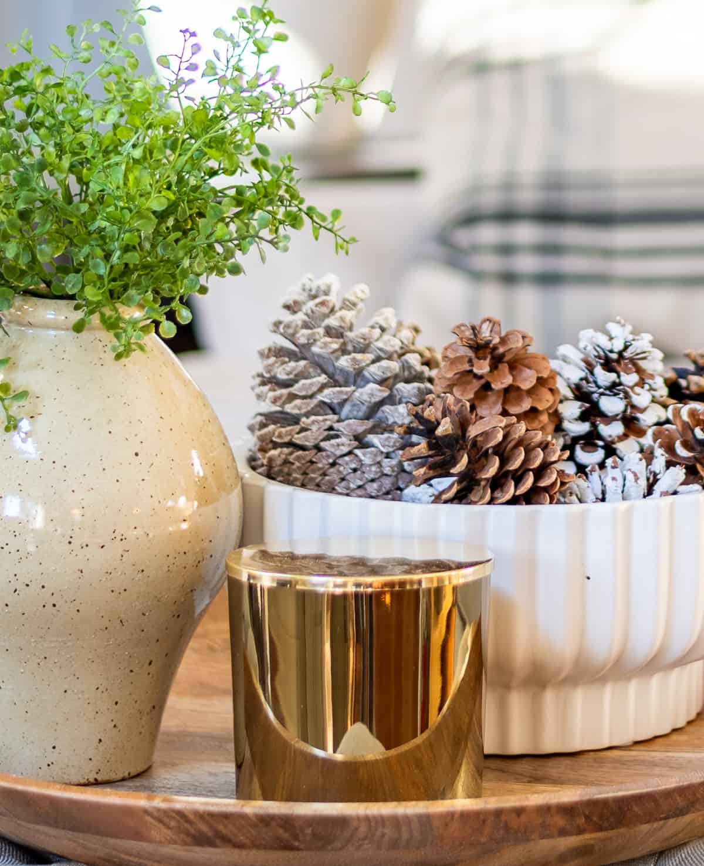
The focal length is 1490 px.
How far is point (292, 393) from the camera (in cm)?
64.2
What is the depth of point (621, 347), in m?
0.64
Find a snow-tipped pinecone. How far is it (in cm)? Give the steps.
Pixel: (336, 395)
Edge pixels: (334, 492), (336, 277)
Apparent size = sqrt((336 - 334)^2 + (492 - 277)^2) = 215 px
Physical size: about 9.2 cm
Depth = focal length * physical size / apparent size = 1490 * 9.2 / 215 = 63.8 cm
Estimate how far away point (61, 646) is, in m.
0.56
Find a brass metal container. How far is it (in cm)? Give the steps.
Pixel: (358, 669)
Edge pixels: (342, 801), (376, 538)
Apparent size = sqrt((376 - 342)^2 + (801 - 538)^2) = 265 px
Physical size: about 9.5 cm
Depth = focal length * physical size / apparent size = 1490 * 9.5 / 265 = 53.4 cm
